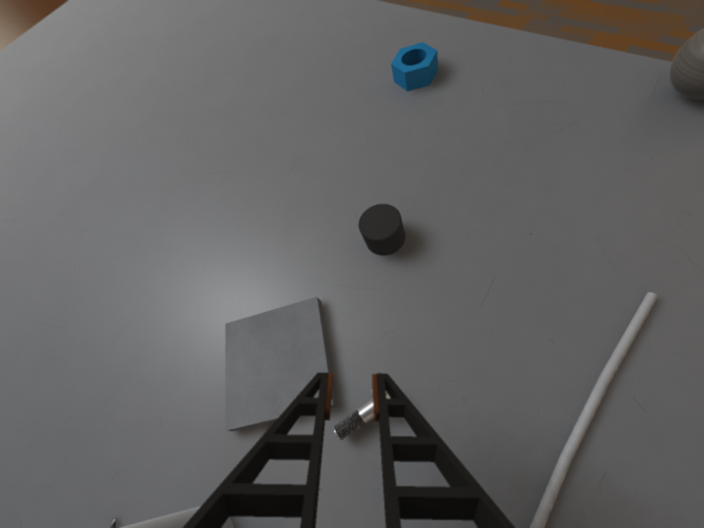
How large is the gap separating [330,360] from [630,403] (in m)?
0.14

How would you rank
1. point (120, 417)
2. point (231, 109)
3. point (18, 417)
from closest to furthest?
point (120, 417) → point (18, 417) → point (231, 109)

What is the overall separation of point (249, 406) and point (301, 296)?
0.230ft

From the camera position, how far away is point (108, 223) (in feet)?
1.01

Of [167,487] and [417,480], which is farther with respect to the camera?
[167,487]

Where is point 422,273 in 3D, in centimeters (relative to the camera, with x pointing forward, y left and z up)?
(20.5, -4.3, -0.6)

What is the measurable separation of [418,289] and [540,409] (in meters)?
0.08

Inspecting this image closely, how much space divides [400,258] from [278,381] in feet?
0.34

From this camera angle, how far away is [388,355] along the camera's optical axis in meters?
0.19

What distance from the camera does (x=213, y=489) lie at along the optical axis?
182 mm

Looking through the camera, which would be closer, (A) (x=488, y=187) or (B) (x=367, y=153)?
(A) (x=488, y=187)

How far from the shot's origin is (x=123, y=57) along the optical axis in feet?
1.51

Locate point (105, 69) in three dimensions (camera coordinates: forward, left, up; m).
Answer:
(0.459, 0.335, 0.263)

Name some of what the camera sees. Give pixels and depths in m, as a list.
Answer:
- nut (417,72): 0.266 m
- bolt (355,419): 0.167 m
- cylinder (382,229): 0.202 m
- tile (273,362): 0.196 m

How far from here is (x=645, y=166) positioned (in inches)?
7.76

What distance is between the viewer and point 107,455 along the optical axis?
207 mm

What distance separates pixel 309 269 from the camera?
228 mm

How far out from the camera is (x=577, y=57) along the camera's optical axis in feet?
0.81
